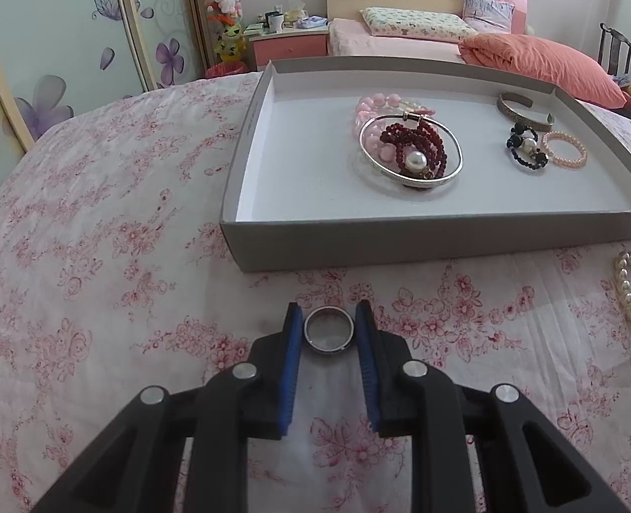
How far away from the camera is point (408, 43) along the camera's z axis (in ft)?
3.96

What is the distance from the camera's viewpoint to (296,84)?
248mm

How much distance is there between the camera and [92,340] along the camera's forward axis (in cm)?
12.4

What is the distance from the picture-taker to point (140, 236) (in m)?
0.16

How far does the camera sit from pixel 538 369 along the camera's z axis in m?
0.10

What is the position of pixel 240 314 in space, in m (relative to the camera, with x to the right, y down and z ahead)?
(-0.033, 0.026, 0.133)

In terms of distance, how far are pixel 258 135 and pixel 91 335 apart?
0.16 m

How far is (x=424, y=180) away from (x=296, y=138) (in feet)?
0.32

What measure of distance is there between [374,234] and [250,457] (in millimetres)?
101

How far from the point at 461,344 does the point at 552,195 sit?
0.459ft

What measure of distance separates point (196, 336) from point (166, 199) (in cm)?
10.2

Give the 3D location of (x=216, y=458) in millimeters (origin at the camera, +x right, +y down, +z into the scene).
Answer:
(-21, 42, 51)

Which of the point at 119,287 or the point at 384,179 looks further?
the point at 384,179

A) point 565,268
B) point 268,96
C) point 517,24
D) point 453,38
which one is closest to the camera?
point 565,268

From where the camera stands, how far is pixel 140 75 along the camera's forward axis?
1063 mm

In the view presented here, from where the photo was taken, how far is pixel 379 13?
131.7 cm

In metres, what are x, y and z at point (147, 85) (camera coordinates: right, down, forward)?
(-0.814, -0.797, 1.128)

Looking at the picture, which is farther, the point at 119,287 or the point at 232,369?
the point at 119,287

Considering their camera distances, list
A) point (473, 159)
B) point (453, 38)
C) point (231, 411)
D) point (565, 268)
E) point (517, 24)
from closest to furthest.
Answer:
point (231, 411)
point (565, 268)
point (473, 159)
point (453, 38)
point (517, 24)

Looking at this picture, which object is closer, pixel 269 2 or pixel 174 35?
pixel 174 35

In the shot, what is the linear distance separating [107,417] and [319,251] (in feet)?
0.42

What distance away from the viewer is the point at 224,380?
7.5 cm

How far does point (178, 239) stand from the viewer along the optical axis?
0.16m
